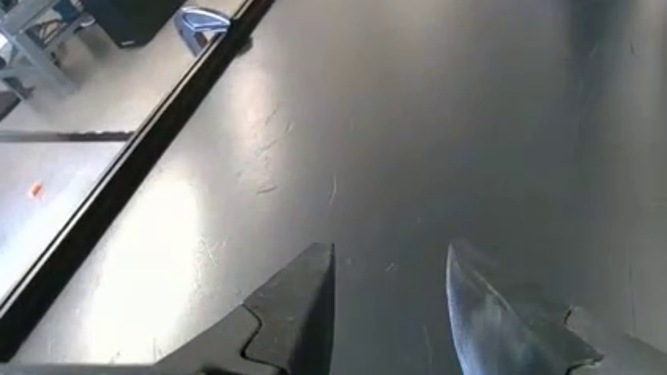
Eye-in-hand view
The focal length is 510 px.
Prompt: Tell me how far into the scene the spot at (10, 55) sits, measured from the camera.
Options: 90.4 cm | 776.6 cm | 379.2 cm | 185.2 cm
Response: 379.2 cm

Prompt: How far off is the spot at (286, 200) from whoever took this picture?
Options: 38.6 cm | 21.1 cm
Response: 38.6 cm

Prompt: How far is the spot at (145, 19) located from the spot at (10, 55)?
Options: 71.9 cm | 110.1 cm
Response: 110.1 cm

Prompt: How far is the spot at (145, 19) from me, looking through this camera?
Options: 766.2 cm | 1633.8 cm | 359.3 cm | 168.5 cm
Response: 359.3 cm

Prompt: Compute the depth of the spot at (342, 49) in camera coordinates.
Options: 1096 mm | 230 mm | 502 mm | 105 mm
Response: 502 mm

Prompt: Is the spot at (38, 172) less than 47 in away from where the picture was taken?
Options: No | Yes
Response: No

